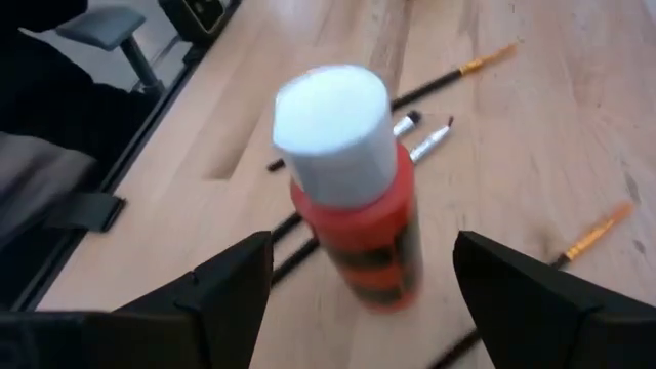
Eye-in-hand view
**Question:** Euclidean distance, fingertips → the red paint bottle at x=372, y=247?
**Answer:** 1.5 centimetres

